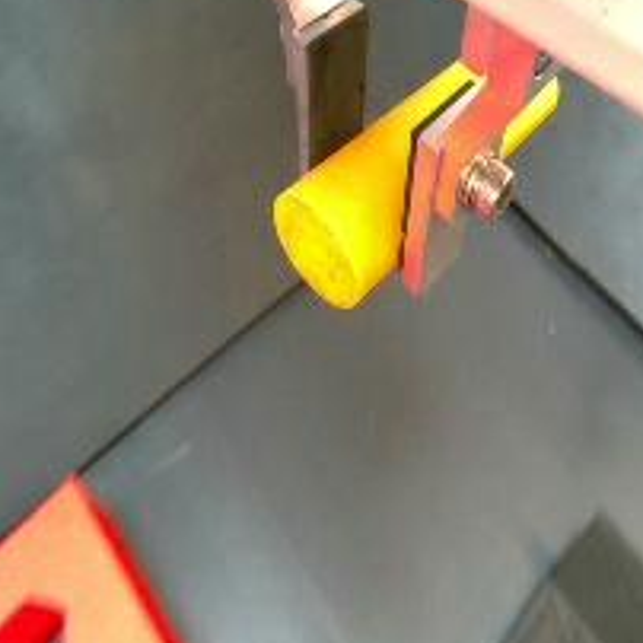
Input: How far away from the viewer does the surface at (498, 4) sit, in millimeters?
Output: About 73 millimeters.
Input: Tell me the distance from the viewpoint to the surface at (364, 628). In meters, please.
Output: Roughly 0.268 meters.
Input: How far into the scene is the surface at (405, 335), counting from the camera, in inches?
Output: Its depth is about 13.4 inches.
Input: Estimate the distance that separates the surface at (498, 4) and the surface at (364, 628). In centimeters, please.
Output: That's roughly 25.2 centimeters.
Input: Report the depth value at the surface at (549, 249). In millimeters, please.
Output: Looks like 368 millimeters.
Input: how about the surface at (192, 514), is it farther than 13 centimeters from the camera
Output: Yes
